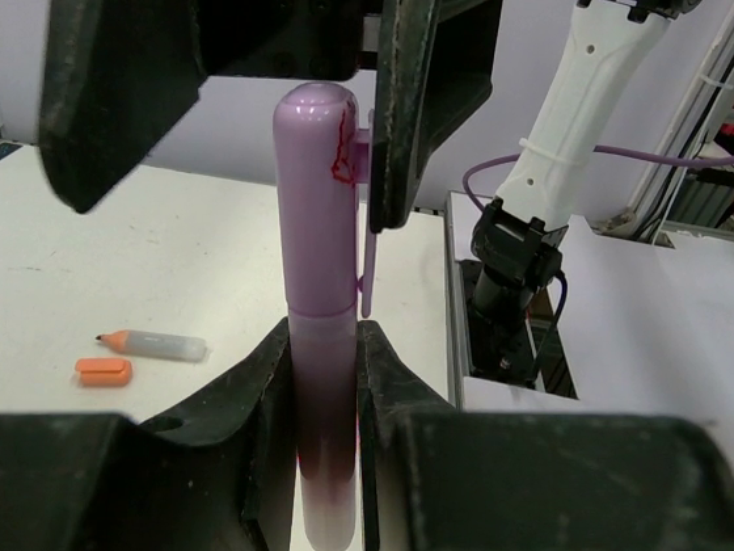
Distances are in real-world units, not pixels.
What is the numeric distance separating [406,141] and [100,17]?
0.052 m

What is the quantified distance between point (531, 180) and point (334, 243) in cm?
43.1

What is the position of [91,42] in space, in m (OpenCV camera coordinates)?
(-0.042, -0.036, 0.076)

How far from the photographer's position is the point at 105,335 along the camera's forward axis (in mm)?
488

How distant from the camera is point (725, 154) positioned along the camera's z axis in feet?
3.508

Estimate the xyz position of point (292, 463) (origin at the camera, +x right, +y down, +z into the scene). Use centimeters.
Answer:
(-1.8, 4.4, 12.1)

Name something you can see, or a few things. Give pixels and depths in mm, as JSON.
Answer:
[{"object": "purple pen", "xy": [317, 215], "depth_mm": 92}]

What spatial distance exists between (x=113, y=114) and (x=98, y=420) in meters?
0.064

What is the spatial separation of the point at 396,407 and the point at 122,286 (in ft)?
1.799

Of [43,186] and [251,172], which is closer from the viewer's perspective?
[43,186]

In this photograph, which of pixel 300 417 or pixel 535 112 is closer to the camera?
pixel 300 417

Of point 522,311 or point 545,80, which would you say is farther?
point 545,80

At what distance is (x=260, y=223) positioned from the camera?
70.0 centimetres

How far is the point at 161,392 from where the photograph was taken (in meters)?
0.457

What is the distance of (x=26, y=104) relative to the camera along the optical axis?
798 mm

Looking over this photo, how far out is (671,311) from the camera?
2.243ft

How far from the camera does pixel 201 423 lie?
7.4 centimetres

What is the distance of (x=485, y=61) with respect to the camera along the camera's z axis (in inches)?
5.25
